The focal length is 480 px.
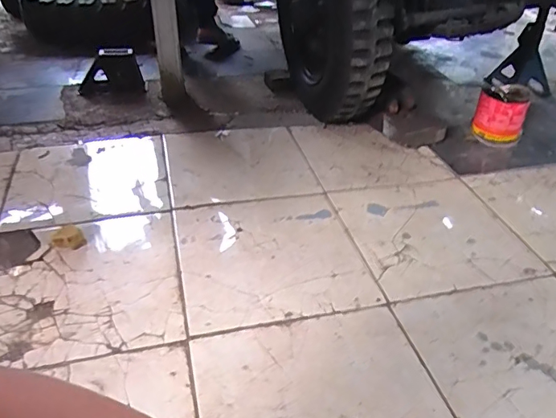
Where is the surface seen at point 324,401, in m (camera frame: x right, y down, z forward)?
(0.076, 0.317, 0.796)

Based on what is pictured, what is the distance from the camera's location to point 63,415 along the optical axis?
0.236 m

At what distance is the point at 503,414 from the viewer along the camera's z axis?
0.791 meters

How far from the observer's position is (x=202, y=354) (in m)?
0.864

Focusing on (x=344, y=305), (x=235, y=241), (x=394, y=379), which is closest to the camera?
(x=394, y=379)

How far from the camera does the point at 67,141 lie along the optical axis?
144.6 centimetres

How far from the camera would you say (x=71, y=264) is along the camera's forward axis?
3.392ft

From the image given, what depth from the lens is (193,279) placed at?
1.003 metres

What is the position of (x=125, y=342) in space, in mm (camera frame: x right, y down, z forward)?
(-277, 244, 880)

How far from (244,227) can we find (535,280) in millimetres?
660

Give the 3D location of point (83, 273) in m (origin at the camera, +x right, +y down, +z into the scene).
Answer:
(-0.406, 0.135, 1.010)

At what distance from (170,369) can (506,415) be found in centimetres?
56.4

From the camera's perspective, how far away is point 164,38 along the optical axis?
1.546m

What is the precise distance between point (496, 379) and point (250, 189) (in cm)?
73.2

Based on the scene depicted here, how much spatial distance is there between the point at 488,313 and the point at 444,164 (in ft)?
1.885

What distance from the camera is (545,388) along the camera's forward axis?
83.5 centimetres

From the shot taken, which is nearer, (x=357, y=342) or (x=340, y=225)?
(x=357, y=342)

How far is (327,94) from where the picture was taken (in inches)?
59.16

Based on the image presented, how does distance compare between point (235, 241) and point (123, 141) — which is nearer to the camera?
point (235, 241)

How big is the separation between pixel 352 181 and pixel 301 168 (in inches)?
6.00

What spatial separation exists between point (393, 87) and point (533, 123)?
0.506m

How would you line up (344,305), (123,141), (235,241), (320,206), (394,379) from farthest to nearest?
(123,141), (320,206), (235,241), (344,305), (394,379)

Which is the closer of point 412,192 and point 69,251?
point 69,251
